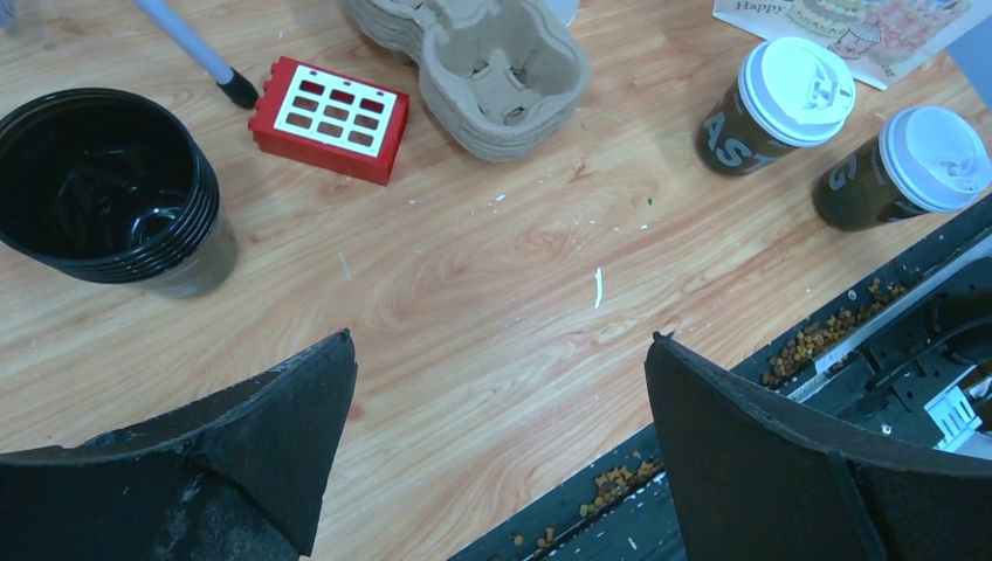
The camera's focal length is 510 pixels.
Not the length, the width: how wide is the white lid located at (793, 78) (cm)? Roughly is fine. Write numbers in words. Eight centimetres
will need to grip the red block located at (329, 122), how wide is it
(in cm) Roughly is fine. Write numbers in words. Seven centimetres
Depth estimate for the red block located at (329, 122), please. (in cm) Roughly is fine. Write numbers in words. Thirty-six centimetres
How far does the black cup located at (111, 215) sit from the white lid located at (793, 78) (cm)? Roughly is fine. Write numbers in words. Forty-seven centimetres
